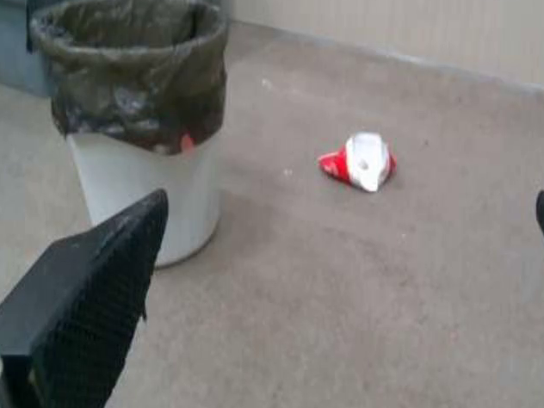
Between the spot at pixel (349, 240) and the spot at pixel (284, 77), the one that lies farther from the camera is the spot at pixel (284, 77).
Along the camera's viewing axis, the spot at pixel (332, 70) is 134 cm out.
The camera is separated from the spot at pixel (214, 368) by 52 cm.
From where the picture was taken, the spot at pixel (479, 88) is about 128 cm away.
From the viewpoint of this photo, the spot at pixel (500, 150) is 96 cm away.
In this image, the depth of the spot at pixel (398, 386) is roughly 49 cm.
